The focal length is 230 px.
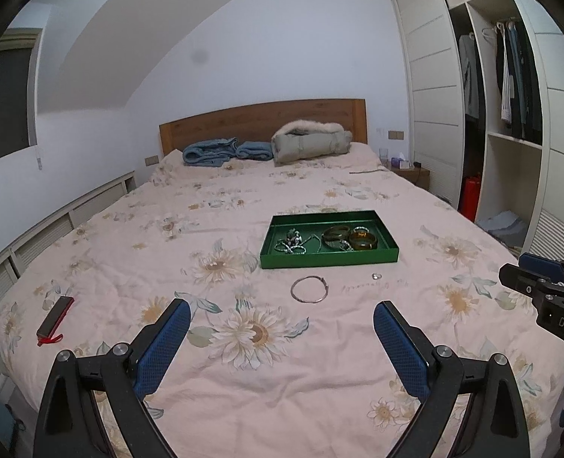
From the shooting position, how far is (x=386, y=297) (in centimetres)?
36.3

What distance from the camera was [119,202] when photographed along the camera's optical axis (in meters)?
1.151

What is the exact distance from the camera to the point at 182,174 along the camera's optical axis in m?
1.538

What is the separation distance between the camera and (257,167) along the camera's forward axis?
4.933 feet

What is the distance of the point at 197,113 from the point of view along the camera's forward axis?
1775mm

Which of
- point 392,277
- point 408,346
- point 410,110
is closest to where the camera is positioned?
point 408,346

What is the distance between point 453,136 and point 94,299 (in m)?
2.018

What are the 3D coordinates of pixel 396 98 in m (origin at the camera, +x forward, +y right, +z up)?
(1.665, 1.030, 1.195)

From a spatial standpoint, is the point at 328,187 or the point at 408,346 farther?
the point at 328,187

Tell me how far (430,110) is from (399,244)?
1.622 metres

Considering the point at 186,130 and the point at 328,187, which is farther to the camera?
the point at 186,130

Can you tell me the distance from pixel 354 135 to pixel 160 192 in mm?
1559

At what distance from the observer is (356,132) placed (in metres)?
1.777

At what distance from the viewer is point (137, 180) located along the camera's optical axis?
2.055 m

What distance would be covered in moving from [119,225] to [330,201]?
2.919 ft

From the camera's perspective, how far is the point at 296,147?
141.9cm

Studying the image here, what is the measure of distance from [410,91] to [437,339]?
85.28 inches

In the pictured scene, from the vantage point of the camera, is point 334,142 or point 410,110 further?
point 410,110

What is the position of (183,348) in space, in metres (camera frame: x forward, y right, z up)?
(0.296, -0.150, -0.181)

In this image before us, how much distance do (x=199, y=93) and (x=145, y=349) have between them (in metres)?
2.164

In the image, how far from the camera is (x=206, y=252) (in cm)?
56.4

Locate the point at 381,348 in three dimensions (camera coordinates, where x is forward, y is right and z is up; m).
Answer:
(0.272, 0.141, -0.167)

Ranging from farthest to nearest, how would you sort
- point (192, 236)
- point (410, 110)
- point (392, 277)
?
point (410, 110), point (192, 236), point (392, 277)
